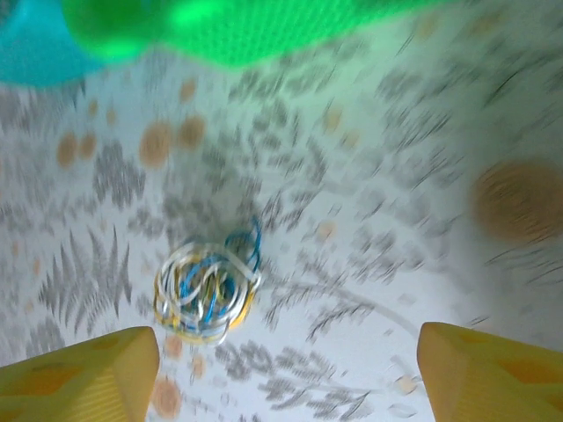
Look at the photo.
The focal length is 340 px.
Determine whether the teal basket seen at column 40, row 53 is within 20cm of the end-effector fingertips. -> No.
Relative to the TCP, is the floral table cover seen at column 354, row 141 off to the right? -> Yes.
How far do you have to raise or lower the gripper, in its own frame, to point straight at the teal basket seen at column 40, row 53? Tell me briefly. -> Move the gripper 0.071m up.
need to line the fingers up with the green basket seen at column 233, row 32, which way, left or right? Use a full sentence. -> From the hand's current position, the green basket seen at column 233, row 32 is to the left.
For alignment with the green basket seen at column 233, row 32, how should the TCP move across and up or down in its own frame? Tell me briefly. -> It's 0.028m left and 0.081m up in the gripper's frame.
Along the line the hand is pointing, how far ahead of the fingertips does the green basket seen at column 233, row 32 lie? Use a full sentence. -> Along the gripper's pointing direction, the green basket seen at column 233, row 32 lies ahead of the fingertips by 0.142m.
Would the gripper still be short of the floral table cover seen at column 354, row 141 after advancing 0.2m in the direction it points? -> No.
